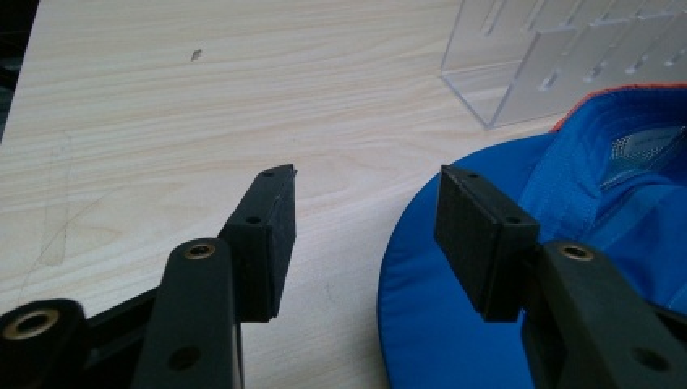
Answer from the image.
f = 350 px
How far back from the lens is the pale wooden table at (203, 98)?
230 millimetres
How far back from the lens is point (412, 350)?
135 millimetres
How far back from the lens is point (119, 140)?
201 millimetres
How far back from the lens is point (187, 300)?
59 millimetres
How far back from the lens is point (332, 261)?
166 millimetres
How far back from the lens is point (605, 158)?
181 millimetres
